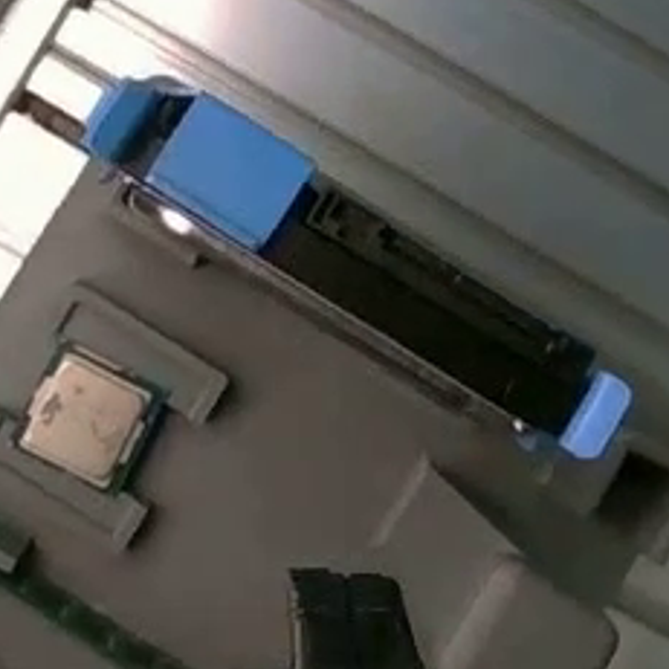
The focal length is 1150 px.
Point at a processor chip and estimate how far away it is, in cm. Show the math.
Location: (85, 421)
Opposite edges: (36, 394), (137, 445)
Apparent span = √((137 − 36)² + (445 − 394)²) = 113 px
Actual span ≈ 3.5 cm
Depth = focal length × actual span / apparent span = 1150 × 3.5 / 113 = 35.6 cm
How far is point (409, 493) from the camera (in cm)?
36.5
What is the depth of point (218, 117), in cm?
21.7
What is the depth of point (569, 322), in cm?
37.7
